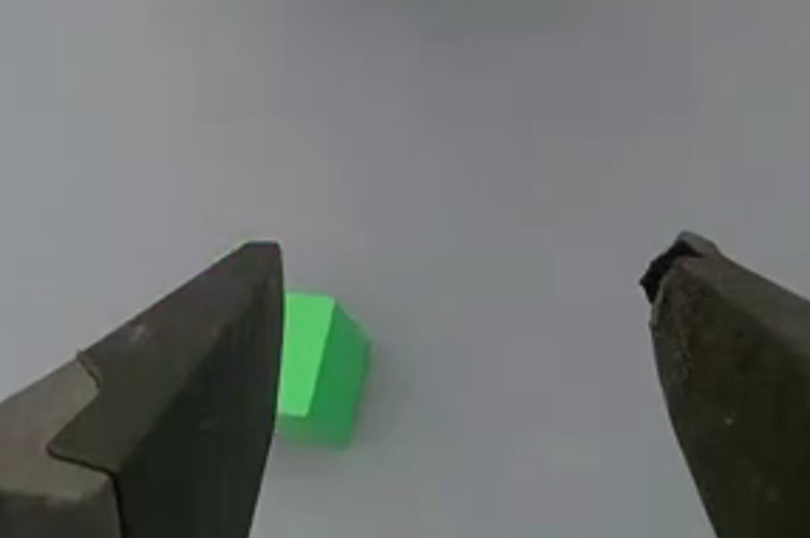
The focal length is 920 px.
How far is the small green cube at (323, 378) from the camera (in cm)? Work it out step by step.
Actual size ≈ 3.7 cm
Opposite edges: (319, 442), (329, 295)
Size in the image = √((329 − 319)² + (442 − 295)²) = 147 px
Depth = focal length × actual size ÷ size in the image = 920 × 3.7 ÷ 147 = 23.2 cm
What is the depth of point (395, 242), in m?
0.26
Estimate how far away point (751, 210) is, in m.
0.24
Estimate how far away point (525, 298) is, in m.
0.24
